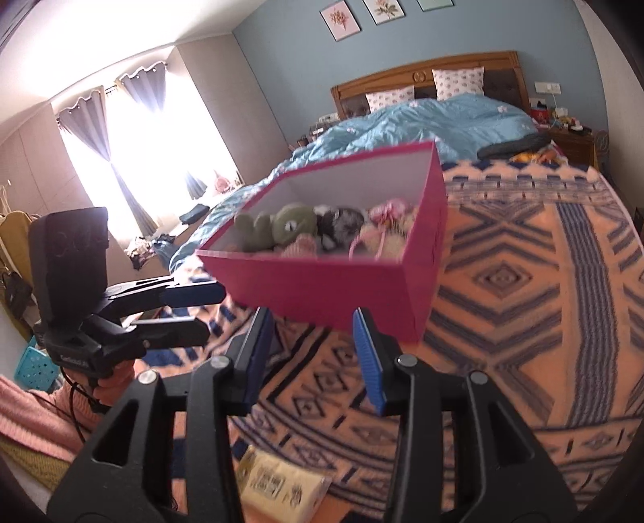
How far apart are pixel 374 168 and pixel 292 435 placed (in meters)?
0.362

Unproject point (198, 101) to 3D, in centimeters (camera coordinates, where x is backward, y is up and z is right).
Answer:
(-205.4, 159.0, -119.7)

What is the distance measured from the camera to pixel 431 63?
136.3 cm

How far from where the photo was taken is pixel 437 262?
0.245m

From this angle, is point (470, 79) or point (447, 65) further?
point (447, 65)

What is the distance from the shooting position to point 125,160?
178.1cm

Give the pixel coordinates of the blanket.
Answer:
(523, 302)

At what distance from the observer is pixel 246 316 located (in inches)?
13.20

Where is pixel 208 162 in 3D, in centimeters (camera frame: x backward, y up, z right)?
(-244.8, 99.4, -115.2)

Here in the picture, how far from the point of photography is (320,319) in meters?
0.255

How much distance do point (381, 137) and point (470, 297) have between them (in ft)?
3.401

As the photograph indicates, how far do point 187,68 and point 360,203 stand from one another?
8.898ft

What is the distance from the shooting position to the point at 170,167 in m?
2.165

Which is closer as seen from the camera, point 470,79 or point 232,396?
point 232,396

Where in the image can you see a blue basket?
(34, 364)

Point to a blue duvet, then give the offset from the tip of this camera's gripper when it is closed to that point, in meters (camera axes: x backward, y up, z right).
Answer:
(435,121), offset (-1.046, 0.804, 0.721)

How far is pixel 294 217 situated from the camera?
331mm

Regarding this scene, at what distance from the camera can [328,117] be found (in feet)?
7.747

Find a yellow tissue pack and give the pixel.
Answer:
(282, 489)

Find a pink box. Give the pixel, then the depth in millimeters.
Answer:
(334, 290), 200 millimeters

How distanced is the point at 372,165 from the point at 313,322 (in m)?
0.246

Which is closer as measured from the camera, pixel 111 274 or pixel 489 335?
pixel 489 335
